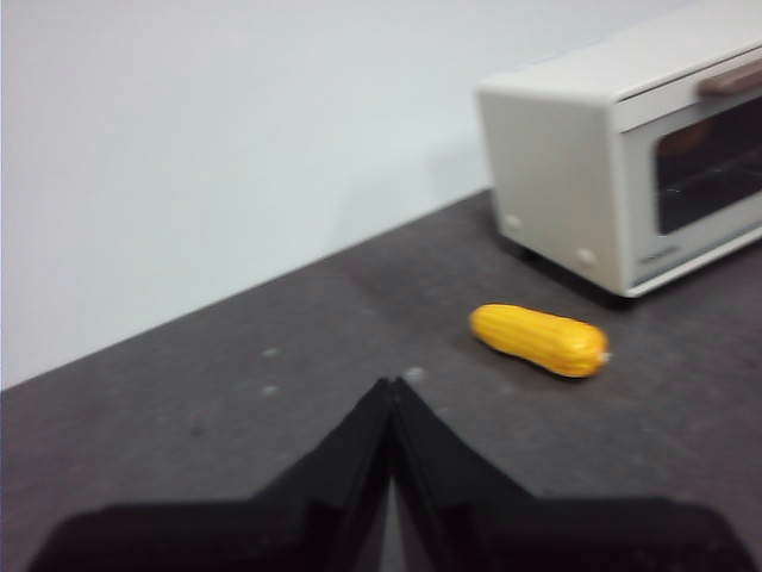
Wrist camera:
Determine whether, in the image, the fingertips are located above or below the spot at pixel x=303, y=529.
above
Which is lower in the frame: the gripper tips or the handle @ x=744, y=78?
the gripper tips
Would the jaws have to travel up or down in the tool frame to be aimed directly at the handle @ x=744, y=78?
up
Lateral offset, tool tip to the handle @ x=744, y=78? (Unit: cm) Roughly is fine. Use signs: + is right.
26
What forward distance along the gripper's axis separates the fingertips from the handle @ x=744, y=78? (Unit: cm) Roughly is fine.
32
